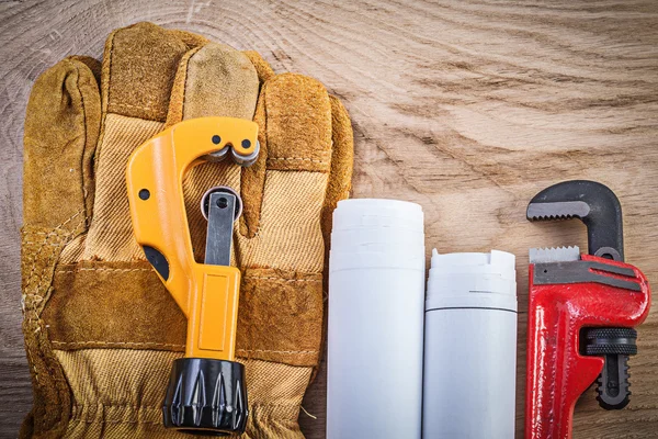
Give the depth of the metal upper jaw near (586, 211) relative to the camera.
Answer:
21.1 in
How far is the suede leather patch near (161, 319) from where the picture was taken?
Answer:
20.8 in
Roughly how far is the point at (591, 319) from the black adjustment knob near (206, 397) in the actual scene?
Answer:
6.9 in
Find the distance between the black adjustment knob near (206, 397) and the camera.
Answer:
19.2 in
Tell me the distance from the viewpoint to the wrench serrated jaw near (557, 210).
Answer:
21.4 in
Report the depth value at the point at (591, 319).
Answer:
20.3 in
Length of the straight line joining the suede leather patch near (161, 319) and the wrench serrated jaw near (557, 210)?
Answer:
7.6 in
